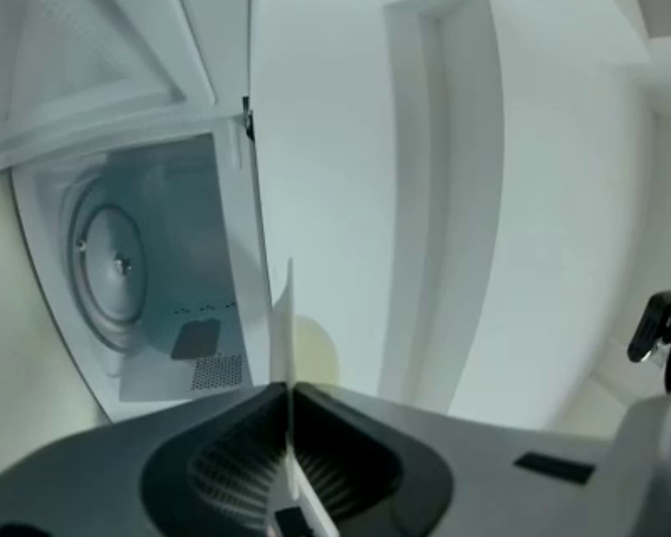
- round turntable position in the image: <113, 262>
- depth to pixel <245, 314>: 0.233 m
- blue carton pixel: not in frame
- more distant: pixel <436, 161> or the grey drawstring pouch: no grey drawstring pouch visible
- camera-to-pixel <463, 321> distance: 0.609 m
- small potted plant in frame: no
